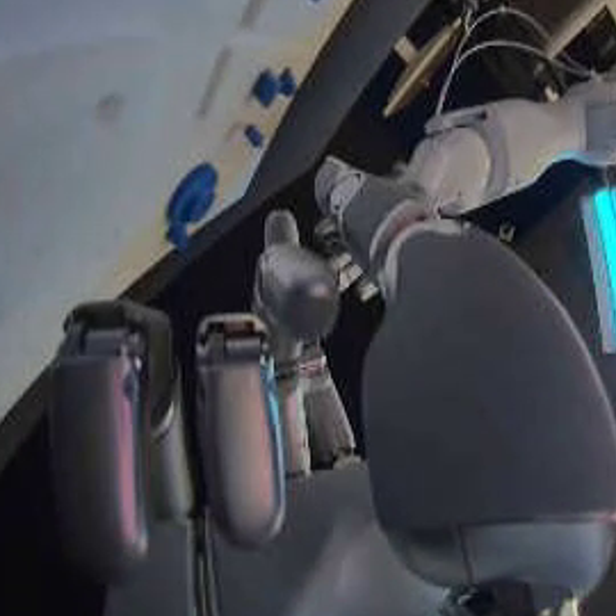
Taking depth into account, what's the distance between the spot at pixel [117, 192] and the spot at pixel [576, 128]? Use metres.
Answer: 0.578 metres.
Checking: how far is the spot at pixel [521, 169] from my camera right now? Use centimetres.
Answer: 32.6 centimetres.
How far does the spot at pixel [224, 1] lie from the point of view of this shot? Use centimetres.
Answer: 14.1 centimetres.
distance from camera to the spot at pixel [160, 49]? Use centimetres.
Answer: 13.1 centimetres.
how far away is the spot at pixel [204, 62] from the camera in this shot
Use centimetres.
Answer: 16.9 centimetres.
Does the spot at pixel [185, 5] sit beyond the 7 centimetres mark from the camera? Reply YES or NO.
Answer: YES.
